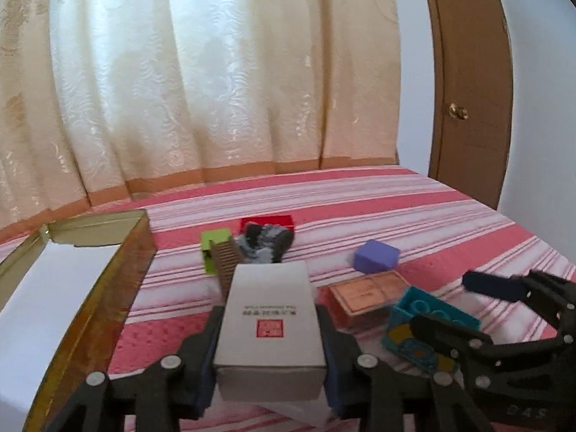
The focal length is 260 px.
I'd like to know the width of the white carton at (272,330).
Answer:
3.9 cm
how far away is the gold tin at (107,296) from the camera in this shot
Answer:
17.5 cm
